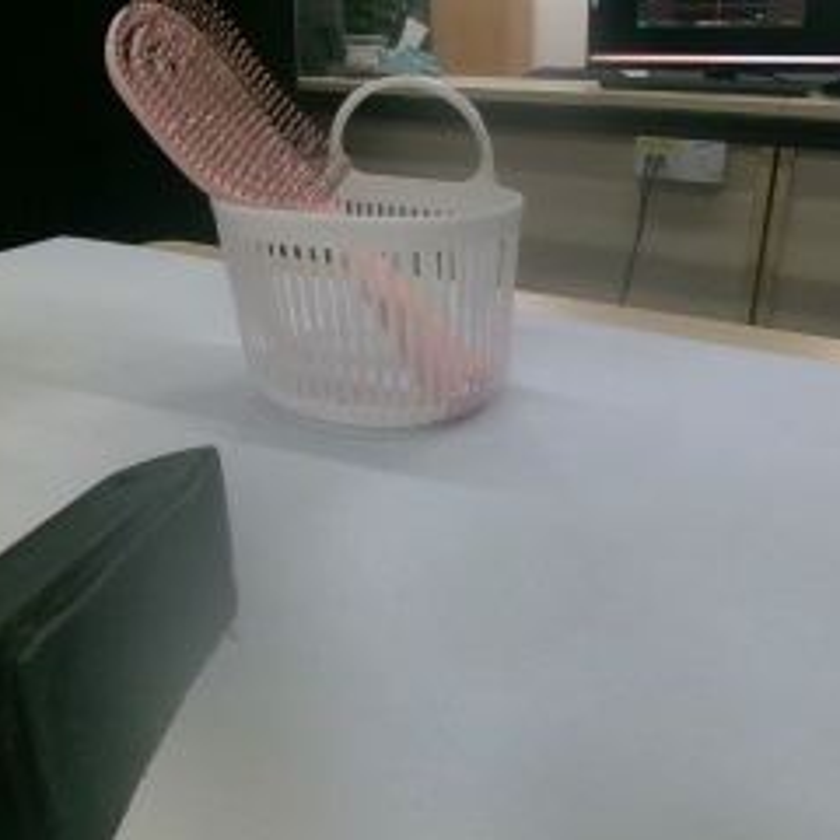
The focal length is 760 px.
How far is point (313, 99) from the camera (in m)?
1.399
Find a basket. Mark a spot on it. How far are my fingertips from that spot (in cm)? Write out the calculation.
Where the fingertips would meet: pixel (594, 463), depth: about 11.2 cm
Basket: pixel (372, 288), depth: about 30.4 cm
Ahead = object depth - fingertip depth = 30.4 - 11.2 = 19.2 cm
Right of the fingertips: about -7.3 cm
Down from the fingertips: about -5.8 cm
Total distance = sqrt(ahead^2 + right^2 + down^2) = sqrt(19.2^2 + (-7.3)^2 + (-5.8)^2) = 21.3 cm
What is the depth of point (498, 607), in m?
0.236
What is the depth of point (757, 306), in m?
1.514
